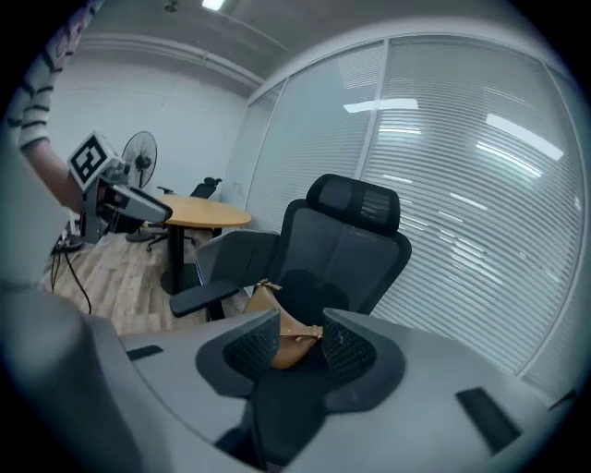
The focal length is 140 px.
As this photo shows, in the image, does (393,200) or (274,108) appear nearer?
(393,200)

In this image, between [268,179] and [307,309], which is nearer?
[307,309]

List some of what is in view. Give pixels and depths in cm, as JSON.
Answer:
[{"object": "bag", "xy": [291, 340], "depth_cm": 34.9}]

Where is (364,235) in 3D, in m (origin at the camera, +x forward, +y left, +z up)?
(0.497, -0.254, 0.008)

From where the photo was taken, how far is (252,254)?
2.204ft

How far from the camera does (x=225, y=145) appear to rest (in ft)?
6.30

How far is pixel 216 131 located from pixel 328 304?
107.75 inches

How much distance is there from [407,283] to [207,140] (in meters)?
2.84

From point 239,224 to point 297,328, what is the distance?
2.562 ft

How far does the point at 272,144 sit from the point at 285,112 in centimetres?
34.9

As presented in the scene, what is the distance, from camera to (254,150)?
139.6 centimetres

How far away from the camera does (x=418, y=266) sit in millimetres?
416

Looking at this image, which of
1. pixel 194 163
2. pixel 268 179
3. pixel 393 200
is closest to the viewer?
pixel 393 200

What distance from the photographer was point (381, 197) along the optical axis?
45.7 cm

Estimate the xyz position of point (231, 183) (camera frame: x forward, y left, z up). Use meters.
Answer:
(1.850, 0.956, 0.784)

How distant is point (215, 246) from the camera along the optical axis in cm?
54.3

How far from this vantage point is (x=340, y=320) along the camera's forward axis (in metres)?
0.09

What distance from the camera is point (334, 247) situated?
1.755 ft
